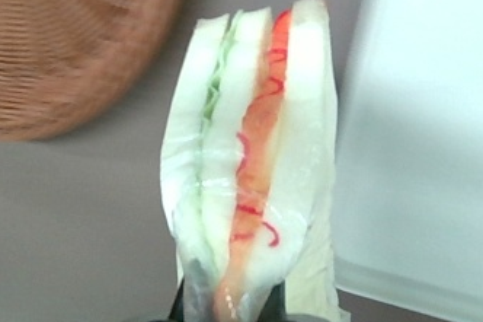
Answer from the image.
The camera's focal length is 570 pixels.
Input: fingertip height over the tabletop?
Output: The tips are 0.244 m up.
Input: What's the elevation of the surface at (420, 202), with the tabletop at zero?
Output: It's 0.000 m up.
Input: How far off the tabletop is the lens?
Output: The camera is at 0.390 m.
